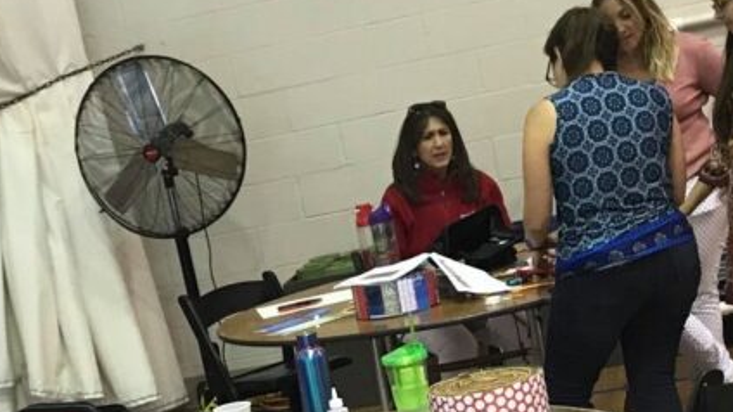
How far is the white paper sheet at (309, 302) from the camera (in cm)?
541.0
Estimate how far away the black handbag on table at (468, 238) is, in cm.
583.2
